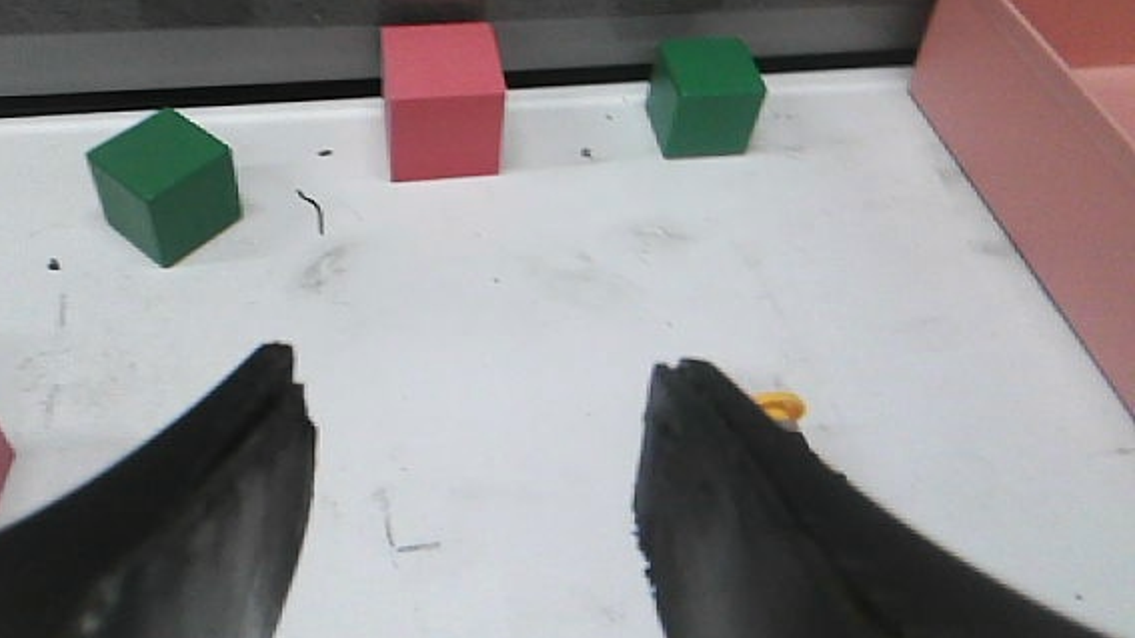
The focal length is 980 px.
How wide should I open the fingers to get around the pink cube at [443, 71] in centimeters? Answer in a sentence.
Measured across, the pink cube at [443, 71] comes to 5.9 centimeters.
